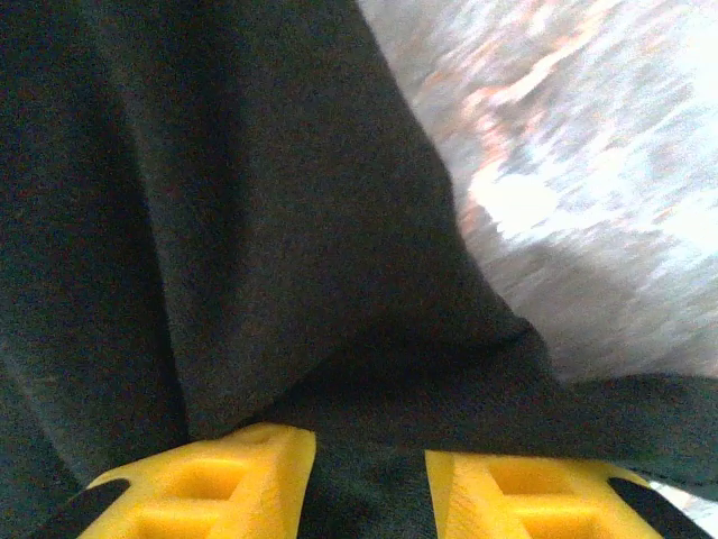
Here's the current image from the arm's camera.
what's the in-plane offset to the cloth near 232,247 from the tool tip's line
0.022m to the left, then 0.043m up
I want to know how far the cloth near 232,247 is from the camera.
0.074m
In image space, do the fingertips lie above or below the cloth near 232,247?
below
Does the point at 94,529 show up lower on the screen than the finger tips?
yes
